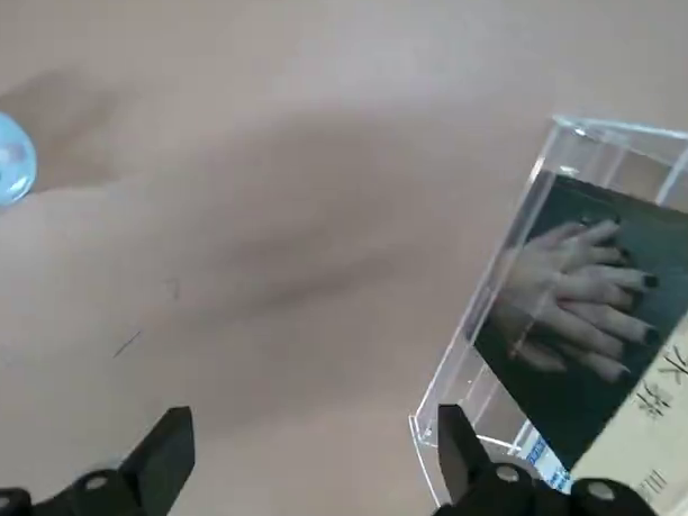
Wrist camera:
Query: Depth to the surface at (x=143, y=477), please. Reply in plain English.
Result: Its depth is about 108 mm.
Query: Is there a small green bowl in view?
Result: nope
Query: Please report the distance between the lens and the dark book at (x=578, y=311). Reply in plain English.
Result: Estimated at 292 mm.
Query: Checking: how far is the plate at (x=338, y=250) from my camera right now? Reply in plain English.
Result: I can't answer that: there isn't a plate in the photo.
